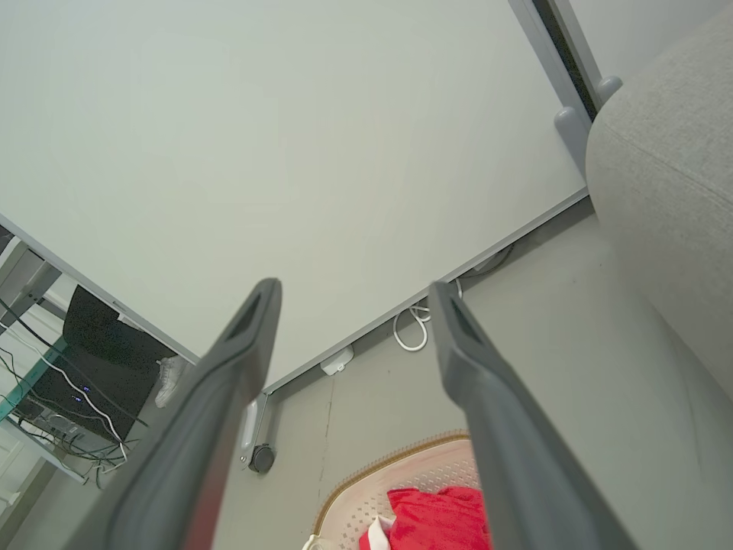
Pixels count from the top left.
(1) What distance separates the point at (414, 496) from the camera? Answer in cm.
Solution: 50.8 cm
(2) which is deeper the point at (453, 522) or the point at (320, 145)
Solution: The point at (320, 145)
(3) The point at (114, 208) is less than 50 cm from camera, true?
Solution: No
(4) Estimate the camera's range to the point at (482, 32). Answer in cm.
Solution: 57.2 cm
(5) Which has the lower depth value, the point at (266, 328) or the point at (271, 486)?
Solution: The point at (266, 328)
